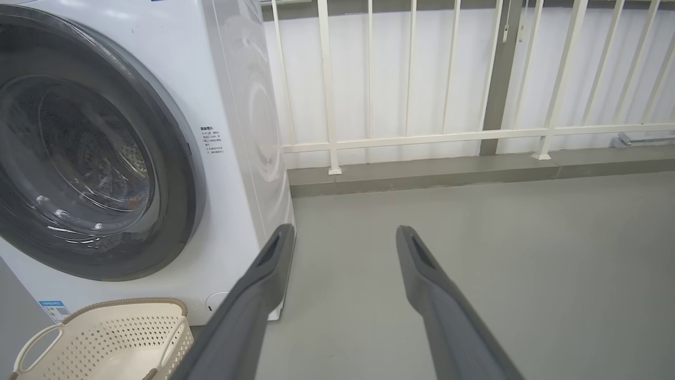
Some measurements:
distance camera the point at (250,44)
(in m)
0.535
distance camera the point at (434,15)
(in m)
1.141
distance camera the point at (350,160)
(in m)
1.458
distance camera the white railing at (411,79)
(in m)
1.202
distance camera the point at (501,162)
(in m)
1.365
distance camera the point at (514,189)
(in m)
1.199
